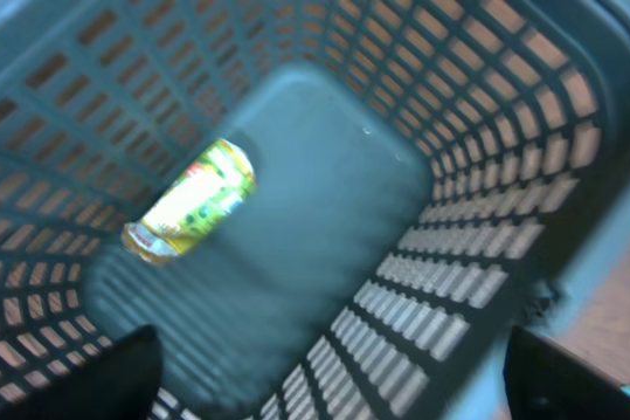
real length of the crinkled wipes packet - 13.7 cm
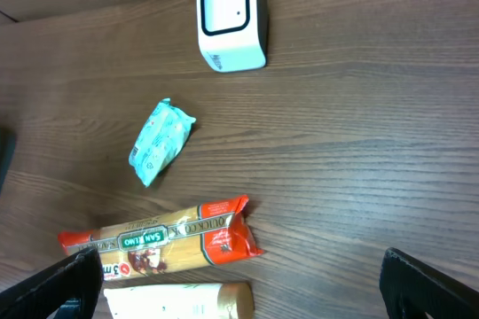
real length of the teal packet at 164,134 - 12.2 cm
